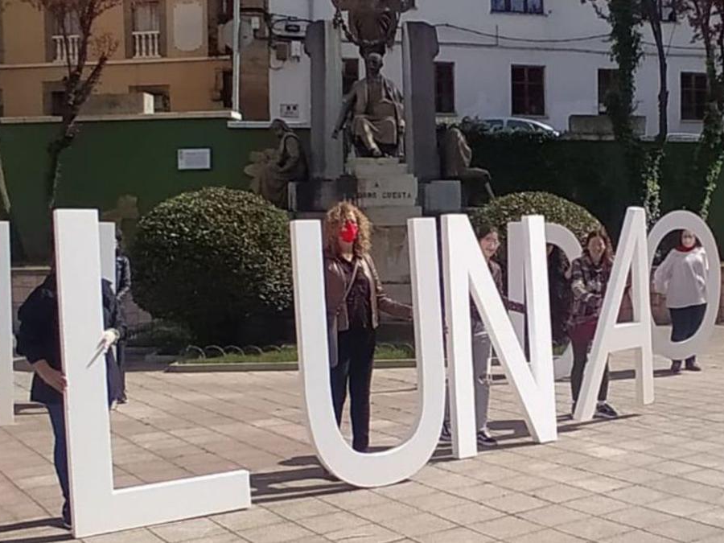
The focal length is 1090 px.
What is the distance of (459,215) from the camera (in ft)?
25.4

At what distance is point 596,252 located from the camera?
9829 mm

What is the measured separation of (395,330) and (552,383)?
635 cm

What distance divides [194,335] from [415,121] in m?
5.40

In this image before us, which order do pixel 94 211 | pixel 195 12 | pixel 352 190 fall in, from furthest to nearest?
pixel 195 12 → pixel 352 190 → pixel 94 211

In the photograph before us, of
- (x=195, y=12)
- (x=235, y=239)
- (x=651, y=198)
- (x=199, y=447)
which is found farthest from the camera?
(x=195, y=12)

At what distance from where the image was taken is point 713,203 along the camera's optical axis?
2294 centimetres

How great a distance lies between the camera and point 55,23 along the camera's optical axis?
1394 inches

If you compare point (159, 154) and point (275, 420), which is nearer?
point (275, 420)

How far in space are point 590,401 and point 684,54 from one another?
29652 mm

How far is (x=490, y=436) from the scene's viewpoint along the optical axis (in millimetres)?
8739

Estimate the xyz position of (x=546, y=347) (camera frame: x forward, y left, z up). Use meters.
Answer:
(8.50, -1.43, -0.59)

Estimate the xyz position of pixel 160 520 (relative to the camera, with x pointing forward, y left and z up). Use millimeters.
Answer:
(6354, 1175, -1450)

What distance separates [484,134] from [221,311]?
32.3ft

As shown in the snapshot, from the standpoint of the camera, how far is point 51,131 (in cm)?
2128

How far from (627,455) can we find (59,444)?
408 centimetres

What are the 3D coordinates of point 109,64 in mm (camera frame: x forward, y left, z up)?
(35791, 8293, 6799)

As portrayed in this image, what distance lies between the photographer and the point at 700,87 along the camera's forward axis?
36.7m

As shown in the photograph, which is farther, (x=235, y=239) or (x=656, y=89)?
(x=656, y=89)

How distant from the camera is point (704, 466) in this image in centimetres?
770

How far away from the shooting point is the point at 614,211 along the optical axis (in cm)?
2200

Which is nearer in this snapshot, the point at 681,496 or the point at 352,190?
the point at 681,496

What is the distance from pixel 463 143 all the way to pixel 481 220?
324cm
